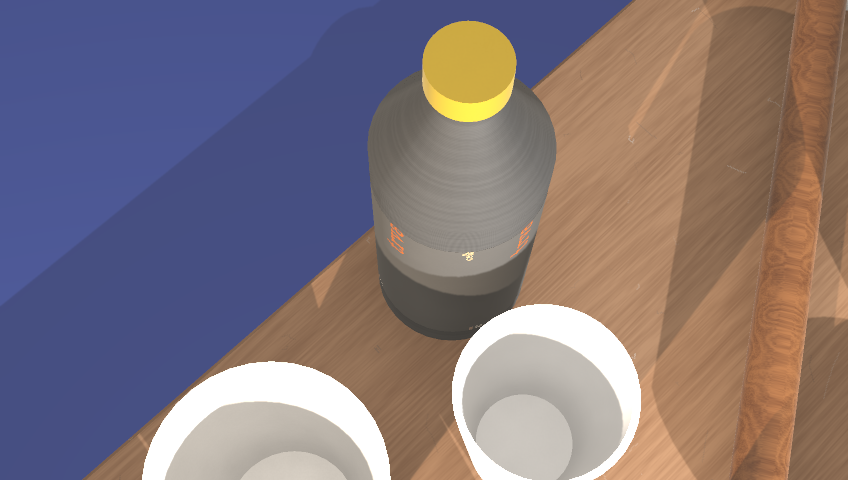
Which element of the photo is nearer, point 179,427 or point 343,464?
point 179,427

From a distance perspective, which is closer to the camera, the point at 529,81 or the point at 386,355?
the point at 386,355

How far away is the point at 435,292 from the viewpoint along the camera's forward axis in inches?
18.74

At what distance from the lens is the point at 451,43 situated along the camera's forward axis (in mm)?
366

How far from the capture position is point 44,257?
49.50 inches

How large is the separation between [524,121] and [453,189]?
34 millimetres

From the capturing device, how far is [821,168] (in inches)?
21.60

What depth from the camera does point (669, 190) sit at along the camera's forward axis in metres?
0.569

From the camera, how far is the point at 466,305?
49.0 centimetres

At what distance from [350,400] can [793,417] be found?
0.209 meters

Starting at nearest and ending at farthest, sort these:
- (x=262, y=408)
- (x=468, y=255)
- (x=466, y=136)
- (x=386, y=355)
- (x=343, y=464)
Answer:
(x=466, y=136)
(x=468, y=255)
(x=262, y=408)
(x=343, y=464)
(x=386, y=355)

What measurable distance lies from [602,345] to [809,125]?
0.186 meters

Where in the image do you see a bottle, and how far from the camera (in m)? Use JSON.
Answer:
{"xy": [458, 183], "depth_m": 0.395}

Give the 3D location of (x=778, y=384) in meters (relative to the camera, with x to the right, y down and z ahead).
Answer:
(0.158, 0.064, 0.508)

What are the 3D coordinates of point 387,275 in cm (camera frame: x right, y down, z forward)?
(-1.6, 1.6, 50.1)

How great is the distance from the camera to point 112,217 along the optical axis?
4.182 feet

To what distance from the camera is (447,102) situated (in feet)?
1.188

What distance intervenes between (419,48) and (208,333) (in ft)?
1.371
